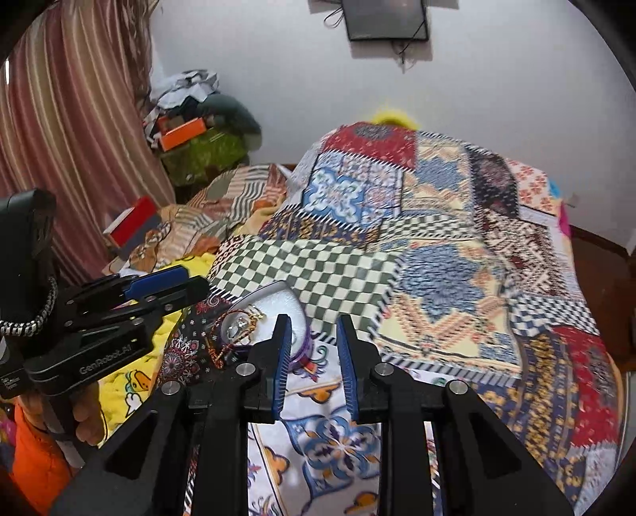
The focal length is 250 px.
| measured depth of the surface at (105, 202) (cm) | 117.7 |
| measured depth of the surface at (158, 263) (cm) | 67.5 |
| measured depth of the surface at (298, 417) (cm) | 20.2 |
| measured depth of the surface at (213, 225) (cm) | 79.6 |
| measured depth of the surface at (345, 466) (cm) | 16.1 |
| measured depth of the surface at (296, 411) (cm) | 20.6 |
